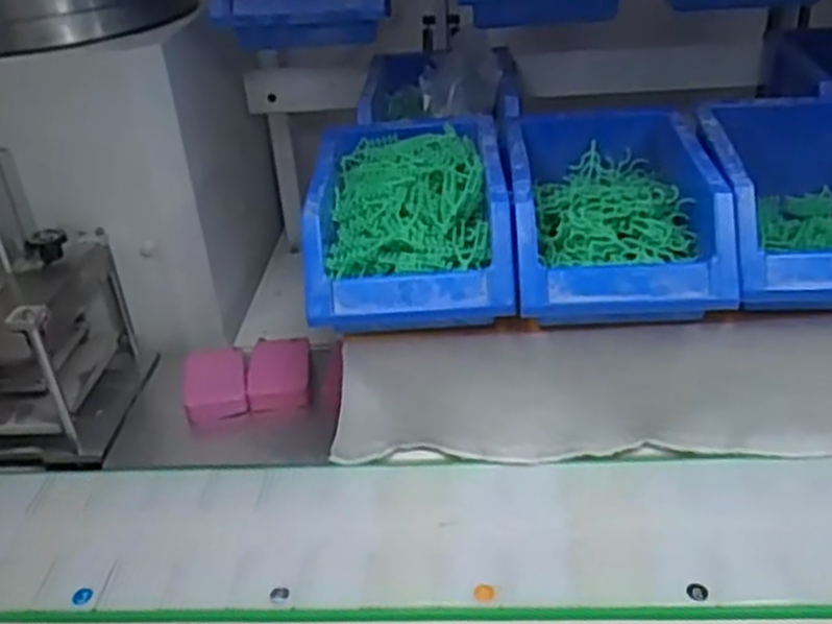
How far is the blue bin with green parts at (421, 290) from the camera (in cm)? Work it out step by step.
Edge pixels: (412, 120), (410, 329)
Real span ≈ 13.7 cm
Span in the image = √((412 - 410)² + (329 - 120)²) = 209 px
Focal length ≈ 840 px
Depth = focal length × real span / span in the image = 840 × 13.7 / 209 = 55.1 cm
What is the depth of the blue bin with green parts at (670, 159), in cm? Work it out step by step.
Edge pixels: (514, 218), (734, 218)
Real span ≈ 14.4 cm
Span in the image = 734 - 514 = 220 px
Depth = focal length × real span / span in the image = 840 × 14.4 / 220 = 55.0 cm
